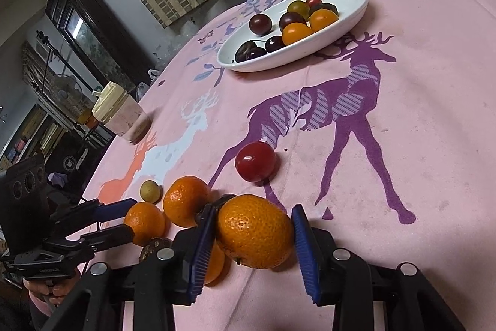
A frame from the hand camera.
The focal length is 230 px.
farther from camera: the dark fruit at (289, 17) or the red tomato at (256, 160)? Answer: dark fruit
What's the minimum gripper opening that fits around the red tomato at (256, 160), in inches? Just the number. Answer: 1.2
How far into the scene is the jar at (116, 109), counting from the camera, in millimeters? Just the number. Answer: 370
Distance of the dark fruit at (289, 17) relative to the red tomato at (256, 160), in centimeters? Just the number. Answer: 22.8
